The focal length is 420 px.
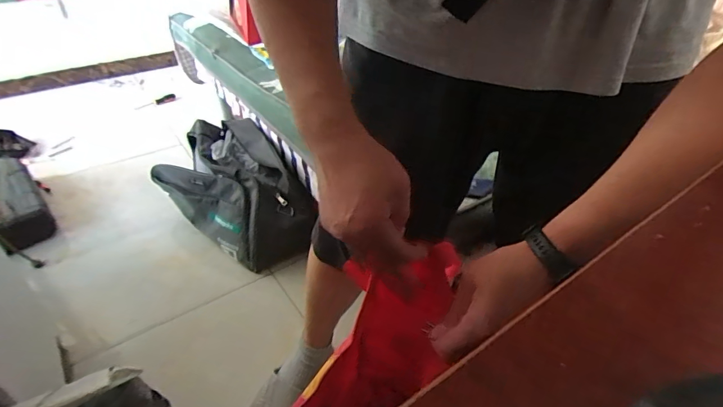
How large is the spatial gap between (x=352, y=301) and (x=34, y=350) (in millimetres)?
819

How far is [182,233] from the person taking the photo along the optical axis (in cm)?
140.2

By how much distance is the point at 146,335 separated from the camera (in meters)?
1.01

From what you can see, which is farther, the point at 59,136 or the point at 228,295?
the point at 59,136

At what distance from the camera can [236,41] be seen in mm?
1296

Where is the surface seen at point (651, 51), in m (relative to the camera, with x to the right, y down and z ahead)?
(0.291, -0.152, 0.417)

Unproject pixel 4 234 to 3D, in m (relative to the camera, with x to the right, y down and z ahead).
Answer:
(-1.077, 0.094, 1.259)

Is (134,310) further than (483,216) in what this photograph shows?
Yes

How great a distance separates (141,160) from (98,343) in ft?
3.03

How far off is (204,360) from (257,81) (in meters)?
0.73

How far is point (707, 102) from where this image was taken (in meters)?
0.30

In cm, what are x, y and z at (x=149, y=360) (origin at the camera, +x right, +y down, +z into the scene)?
(-48.6, 36.1, 95.8)

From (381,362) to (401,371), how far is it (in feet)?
0.10

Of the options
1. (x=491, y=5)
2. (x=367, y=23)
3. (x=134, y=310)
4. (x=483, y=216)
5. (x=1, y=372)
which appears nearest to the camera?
(x=491, y=5)

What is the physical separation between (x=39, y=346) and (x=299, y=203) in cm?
72.8

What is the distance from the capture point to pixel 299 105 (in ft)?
1.22

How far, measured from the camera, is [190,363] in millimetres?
998

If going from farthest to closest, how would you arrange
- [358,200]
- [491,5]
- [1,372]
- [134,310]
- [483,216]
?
[134,310]
[1,372]
[483,216]
[491,5]
[358,200]

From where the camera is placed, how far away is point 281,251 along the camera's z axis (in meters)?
1.20

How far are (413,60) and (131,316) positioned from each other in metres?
1.14

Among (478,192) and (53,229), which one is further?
(53,229)

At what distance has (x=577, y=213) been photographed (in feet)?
1.13

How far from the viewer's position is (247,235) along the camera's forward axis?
111.2cm
